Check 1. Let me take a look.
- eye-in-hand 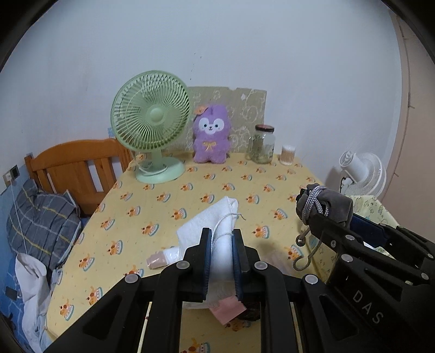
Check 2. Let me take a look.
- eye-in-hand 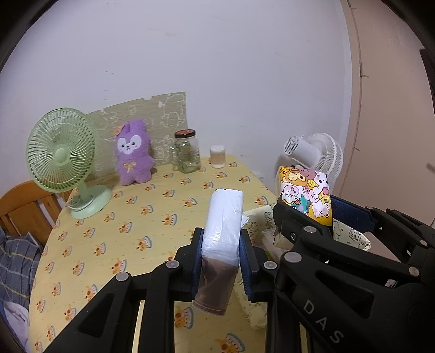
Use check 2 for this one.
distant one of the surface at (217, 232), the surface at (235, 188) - The surface at (235, 188)
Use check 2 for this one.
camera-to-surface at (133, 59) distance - 40cm
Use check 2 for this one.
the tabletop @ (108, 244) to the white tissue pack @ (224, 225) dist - 34cm
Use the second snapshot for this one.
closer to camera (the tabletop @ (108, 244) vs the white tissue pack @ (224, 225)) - The white tissue pack
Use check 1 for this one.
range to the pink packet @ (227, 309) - 18cm
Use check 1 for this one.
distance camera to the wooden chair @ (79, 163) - 62cm
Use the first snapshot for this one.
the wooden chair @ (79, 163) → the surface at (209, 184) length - 71cm
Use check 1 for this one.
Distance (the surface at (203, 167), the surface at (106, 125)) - 49cm
